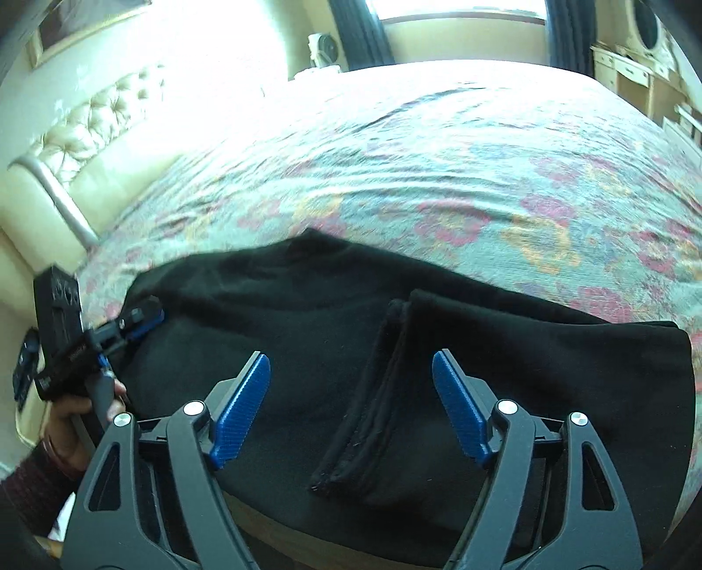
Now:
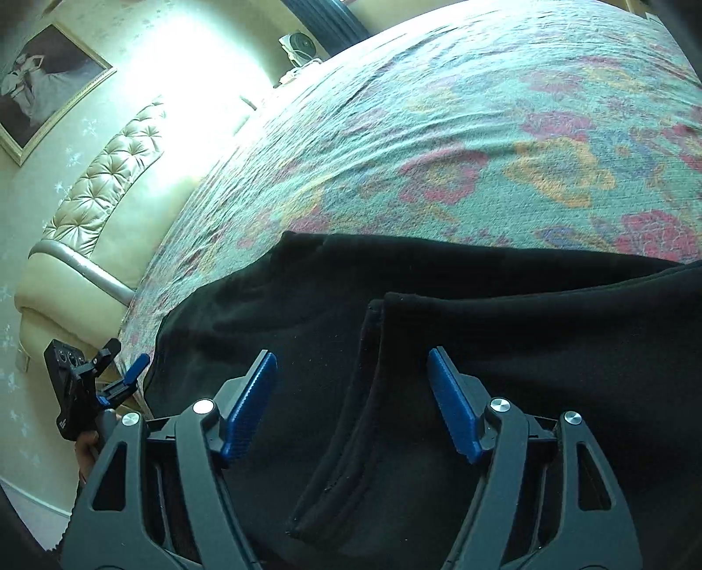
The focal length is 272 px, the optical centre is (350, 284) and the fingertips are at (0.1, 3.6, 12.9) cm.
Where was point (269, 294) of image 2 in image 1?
[287, 277]
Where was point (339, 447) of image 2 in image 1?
[356, 420]
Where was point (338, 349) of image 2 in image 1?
[354, 337]
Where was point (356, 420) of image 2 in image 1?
[371, 400]
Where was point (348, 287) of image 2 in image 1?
[371, 290]
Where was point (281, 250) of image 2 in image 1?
[304, 242]
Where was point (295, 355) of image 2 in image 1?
[308, 335]
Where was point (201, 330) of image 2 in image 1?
[196, 296]
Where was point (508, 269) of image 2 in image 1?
[497, 303]
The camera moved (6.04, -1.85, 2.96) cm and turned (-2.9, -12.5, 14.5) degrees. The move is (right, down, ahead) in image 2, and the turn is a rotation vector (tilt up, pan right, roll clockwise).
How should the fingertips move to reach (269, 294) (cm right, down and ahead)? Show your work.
Match in image 1: (287, 277)
Lens distortion: small
Corrected for the turn = (287, 277) rotated by (2.9, 12.5, -14.5) degrees = (345, 272)
Disparity in x = 345 - 269 = 76 px
Pixels from centre = 345 - 350 = -5 px
Depth = (focal length · move right - pixels from centre · move ahead) / disparity = (272 · 6.04 - (-5) · 2.96) / 76 = (1642.88 - (-14.8)) / 76 = 1657.68 / 76 = 21.8 cm
Right of the camera ≈ -6.7 cm
Down from the camera ≈ 0.8 cm
From the fingertips = (right, down, depth) - fingertips = (-6.7, 0.8, 21.8) - (0.1, 3.6, 12.9) = (-6.8, -2.8, 8.9) cm
Would closing now pinch that exact spot? no
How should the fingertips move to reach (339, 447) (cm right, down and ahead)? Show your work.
Match in image 1: (356, 420)
Lens distortion: large, but it mostly cancels out here
Corrected for the turn = (356, 420) rotated by (2.9, 12.5, -14.5) degrees = (448, 395)
Disparity in x = 448 - 339 = 109 px
Pixels from centre = 448 - 350 = 98 px
Depth = (focal length · move right - pixels from centre · move ahead) / disparity = (272 · 6.04 - 98 · 2.96) / 109 = (1642.88 - 290.08) / 109 = 1352.8 / 109 = 12.4 cm
Right of the camera ≈ -0.6 cm
Down from the camera ≈ 8.6 cm
From the fingertips = (right, down, depth) - fingertips = (-0.6, 8.6, 12.4) - (0.1, 3.6, 12.9) = (-0.7, 5.0, -0.5) cm
Would closing now pinch that exact spot? no
